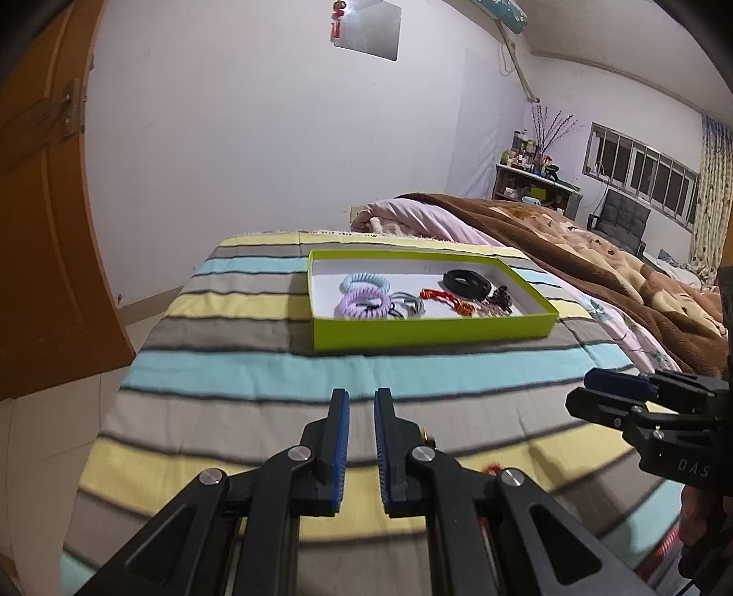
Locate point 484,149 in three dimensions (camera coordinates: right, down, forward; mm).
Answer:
(938, -1218, 1982)

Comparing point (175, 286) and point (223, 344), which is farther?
point (175, 286)

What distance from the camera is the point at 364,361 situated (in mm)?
243

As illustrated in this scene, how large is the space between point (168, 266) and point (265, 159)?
0.63 meters

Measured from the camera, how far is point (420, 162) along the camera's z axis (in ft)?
5.48

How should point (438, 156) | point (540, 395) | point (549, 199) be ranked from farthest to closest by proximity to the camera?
point (549, 199), point (438, 156), point (540, 395)

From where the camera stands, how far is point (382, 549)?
0.11 metres

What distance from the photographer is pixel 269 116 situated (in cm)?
102.7

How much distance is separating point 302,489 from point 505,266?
41.0 centimetres

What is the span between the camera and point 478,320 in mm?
261

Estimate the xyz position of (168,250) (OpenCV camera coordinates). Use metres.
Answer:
(-0.850, -0.222, 1.027)

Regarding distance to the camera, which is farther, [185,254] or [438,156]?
[438,156]

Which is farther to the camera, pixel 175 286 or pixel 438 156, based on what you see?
pixel 438 156

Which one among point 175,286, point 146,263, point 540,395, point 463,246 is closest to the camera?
point 540,395

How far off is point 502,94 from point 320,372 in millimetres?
2666

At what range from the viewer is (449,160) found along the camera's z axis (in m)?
1.81

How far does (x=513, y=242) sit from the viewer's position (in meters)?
0.72

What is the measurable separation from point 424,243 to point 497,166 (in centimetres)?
226.1

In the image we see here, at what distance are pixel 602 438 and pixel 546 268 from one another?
0.57 m

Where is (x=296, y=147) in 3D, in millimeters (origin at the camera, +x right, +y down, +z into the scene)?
(-316, -696, 1179)

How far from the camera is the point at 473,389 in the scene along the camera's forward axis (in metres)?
0.23

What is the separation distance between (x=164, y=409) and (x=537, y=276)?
0.56 metres

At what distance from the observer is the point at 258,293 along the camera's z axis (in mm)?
317
